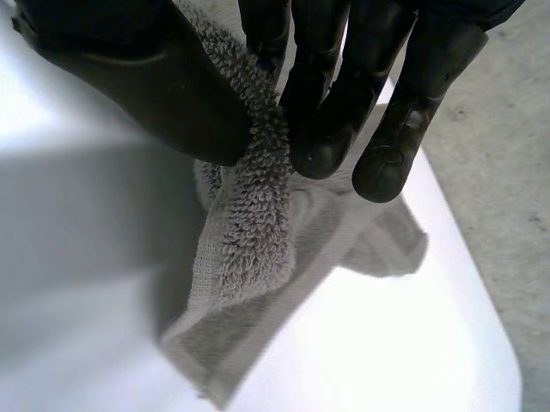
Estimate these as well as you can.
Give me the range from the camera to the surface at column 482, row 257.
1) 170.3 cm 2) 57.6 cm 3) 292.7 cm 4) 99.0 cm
2) 57.6 cm
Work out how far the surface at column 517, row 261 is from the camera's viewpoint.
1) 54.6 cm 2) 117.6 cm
1) 54.6 cm
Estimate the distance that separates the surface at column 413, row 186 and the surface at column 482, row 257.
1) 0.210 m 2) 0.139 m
1) 0.210 m
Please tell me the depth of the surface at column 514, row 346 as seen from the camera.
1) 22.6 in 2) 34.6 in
1) 22.6 in
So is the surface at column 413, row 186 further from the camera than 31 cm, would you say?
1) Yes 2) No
1) Yes
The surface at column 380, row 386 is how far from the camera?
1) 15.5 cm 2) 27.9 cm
2) 27.9 cm
